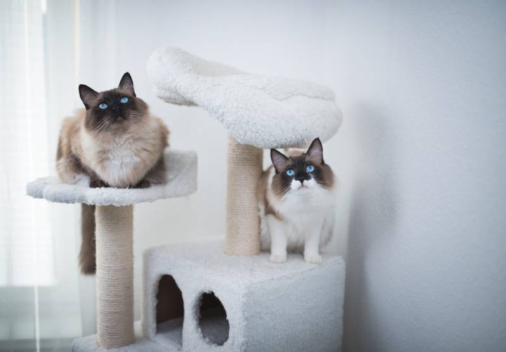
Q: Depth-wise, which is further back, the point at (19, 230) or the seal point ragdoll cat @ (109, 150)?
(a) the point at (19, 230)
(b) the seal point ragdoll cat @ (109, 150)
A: (a)
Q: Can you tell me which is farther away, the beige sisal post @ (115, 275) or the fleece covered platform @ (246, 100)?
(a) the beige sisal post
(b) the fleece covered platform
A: (a)
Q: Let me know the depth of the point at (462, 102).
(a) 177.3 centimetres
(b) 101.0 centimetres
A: (b)
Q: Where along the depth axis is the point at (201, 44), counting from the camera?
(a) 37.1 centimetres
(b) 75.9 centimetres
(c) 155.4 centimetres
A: (c)
